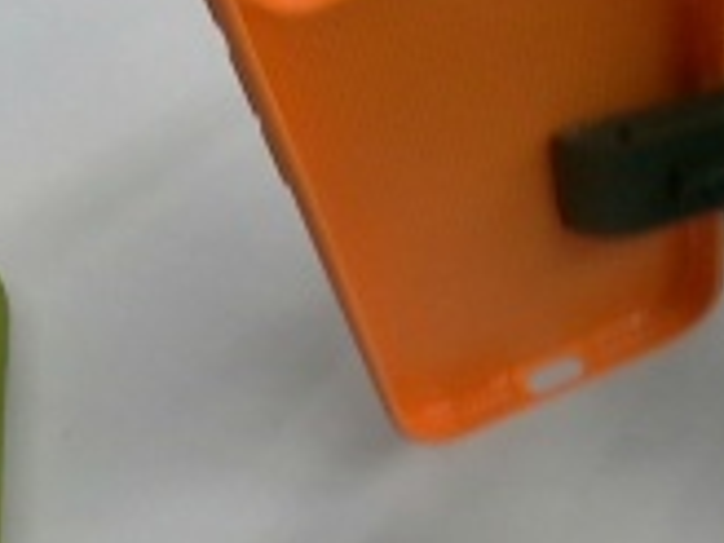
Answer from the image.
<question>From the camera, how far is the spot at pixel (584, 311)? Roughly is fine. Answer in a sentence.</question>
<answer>It's about 0.20 m away.</answer>
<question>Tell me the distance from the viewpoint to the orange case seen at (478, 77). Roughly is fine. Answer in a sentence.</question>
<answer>I'd say 0.16 m.</answer>
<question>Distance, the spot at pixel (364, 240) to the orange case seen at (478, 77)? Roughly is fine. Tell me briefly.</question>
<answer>approx 0.03 m</answer>
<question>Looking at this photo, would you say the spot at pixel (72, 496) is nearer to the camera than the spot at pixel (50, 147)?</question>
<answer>Yes.</answer>
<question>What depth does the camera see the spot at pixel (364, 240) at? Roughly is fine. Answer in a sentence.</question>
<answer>The spot at pixel (364, 240) sits about 0.17 m away.</answer>
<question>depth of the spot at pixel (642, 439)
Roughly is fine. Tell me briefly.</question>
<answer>0.27 m.</answer>
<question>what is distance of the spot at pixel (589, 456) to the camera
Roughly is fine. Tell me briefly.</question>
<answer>0.26 m, roughly.</answer>
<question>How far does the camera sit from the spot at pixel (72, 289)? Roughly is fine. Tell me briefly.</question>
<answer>0.26 m from the camera.</answer>
